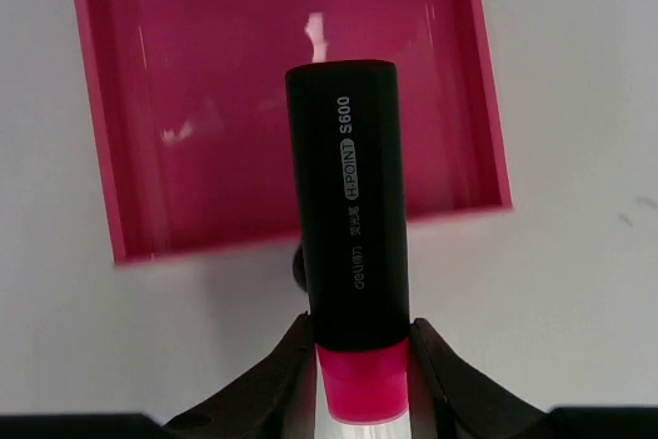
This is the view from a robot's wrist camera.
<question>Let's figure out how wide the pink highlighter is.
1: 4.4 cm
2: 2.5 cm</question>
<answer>2</answer>
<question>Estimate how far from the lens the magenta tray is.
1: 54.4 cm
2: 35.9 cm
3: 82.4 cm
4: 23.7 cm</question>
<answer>4</answer>
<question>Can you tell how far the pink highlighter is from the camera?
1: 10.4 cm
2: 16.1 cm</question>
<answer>1</answer>
